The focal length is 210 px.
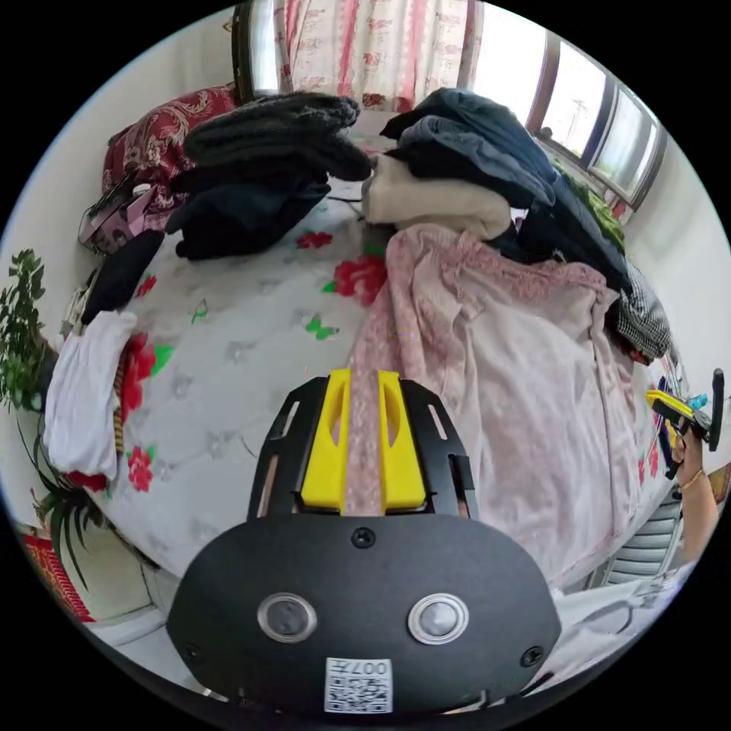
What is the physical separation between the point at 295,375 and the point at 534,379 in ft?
1.113

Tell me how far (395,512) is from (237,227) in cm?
43.9

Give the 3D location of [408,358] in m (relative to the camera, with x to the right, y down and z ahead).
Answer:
(0.043, -0.017, 0.244)

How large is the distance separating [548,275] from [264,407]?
22.25 inches

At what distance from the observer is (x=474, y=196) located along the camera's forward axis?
0.253 meters

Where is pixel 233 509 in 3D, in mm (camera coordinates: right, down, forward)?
(-159, 157, 187)

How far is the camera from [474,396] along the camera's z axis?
10.00 inches

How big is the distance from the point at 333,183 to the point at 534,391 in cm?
77.5

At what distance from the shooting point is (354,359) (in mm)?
269

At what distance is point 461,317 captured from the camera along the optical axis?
0.291 metres

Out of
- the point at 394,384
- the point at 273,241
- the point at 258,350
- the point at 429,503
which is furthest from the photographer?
the point at 273,241

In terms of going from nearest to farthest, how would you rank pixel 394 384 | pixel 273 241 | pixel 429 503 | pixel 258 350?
pixel 429 503 → pixel 394 384 → pixel 258 350 → pixel 273 241

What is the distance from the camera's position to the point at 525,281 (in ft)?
1.134

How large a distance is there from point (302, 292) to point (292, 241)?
16.2cm

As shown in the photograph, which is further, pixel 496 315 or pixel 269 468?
pixel 496 315

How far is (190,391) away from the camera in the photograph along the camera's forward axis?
238 mm

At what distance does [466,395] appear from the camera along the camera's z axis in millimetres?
254

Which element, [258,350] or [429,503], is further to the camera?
[258,350]

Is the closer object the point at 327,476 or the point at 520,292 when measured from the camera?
the point at 327,476

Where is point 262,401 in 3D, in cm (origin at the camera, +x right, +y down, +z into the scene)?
(-13.4, 3.5, 24.2)

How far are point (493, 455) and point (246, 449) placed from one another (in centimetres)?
29.7

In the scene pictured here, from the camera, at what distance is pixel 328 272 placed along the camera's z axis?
336 mm

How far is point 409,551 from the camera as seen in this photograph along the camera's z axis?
0.141ft
